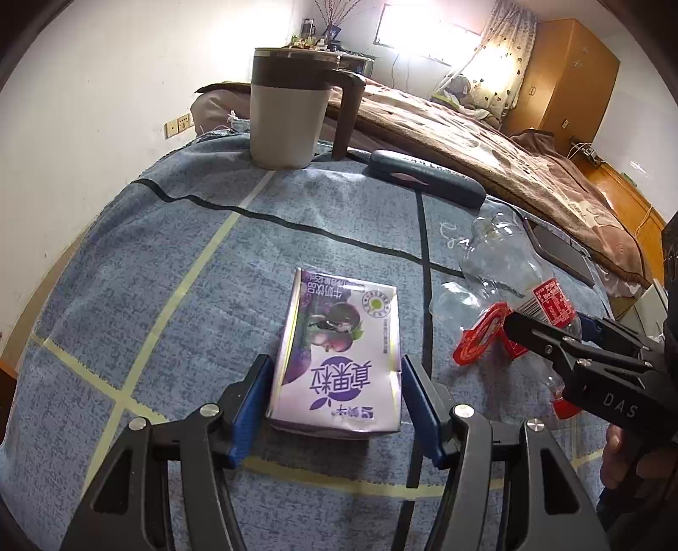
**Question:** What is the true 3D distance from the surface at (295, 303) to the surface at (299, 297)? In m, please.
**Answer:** Best guess: 0.004m.

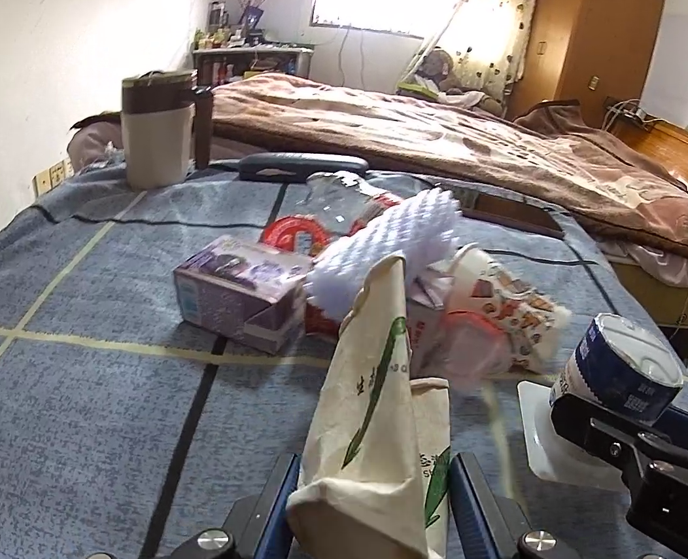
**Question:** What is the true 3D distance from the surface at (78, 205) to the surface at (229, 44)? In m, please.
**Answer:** Best guess: 2.442m.

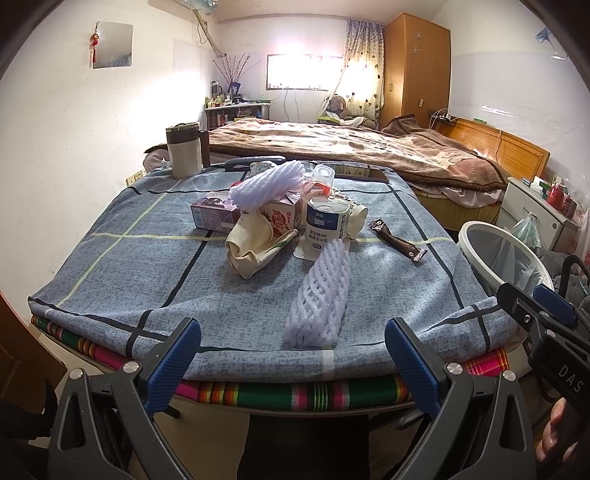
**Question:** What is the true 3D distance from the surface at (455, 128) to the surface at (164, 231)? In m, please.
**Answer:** Best guess: 2.303m.

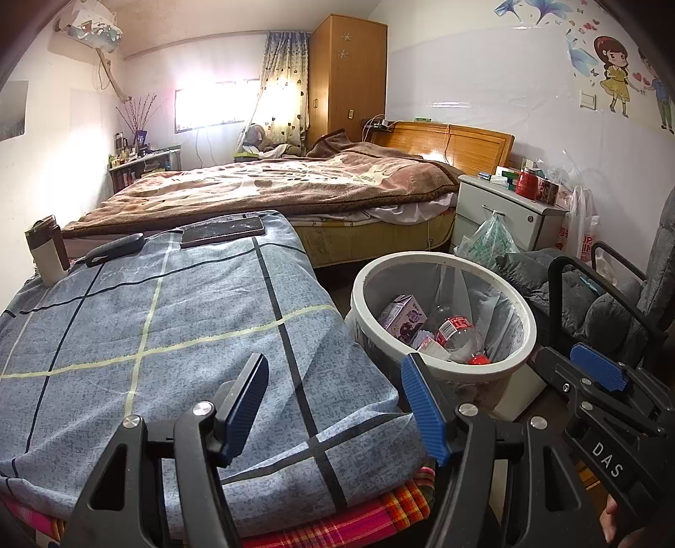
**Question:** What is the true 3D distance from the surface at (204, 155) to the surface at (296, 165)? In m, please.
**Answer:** Best guess: 1.436m.

